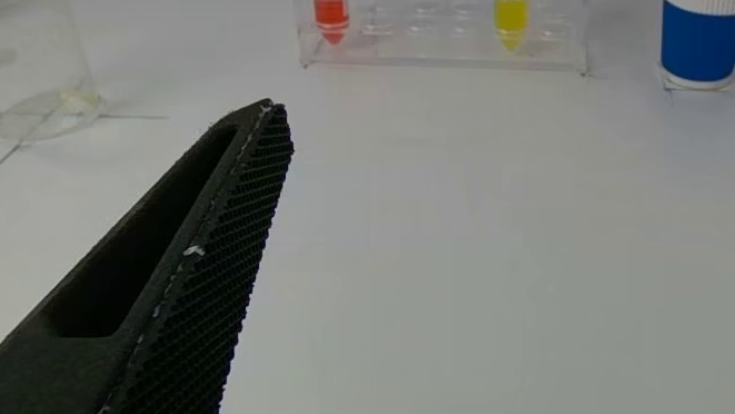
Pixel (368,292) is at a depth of 15.8 in.
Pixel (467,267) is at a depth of 16.0 in.
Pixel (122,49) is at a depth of 25.9 in.
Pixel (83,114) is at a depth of 21.9 in.
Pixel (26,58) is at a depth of 20.2 in.
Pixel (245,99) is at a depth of 22.6 in.
